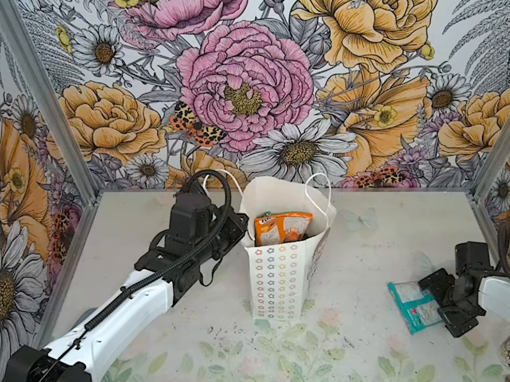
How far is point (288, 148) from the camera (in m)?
1.155
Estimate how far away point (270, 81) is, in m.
1.006
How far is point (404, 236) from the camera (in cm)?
117.8
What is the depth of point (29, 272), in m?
0.974
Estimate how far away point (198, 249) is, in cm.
60.2
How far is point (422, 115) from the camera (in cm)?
108.5
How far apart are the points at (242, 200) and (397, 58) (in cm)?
50.6
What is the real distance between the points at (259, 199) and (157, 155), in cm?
40.7
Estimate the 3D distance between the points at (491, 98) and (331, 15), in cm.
47.6
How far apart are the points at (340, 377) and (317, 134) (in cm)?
63.1
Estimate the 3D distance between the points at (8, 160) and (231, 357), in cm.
65.2
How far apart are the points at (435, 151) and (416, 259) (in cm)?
32.7
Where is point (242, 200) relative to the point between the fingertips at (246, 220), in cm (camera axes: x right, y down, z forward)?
-1.0, -4.3, 0.5
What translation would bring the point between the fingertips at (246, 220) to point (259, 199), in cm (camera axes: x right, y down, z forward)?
2.3, -5.1, 10.1
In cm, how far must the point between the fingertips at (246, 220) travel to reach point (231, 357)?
31.4
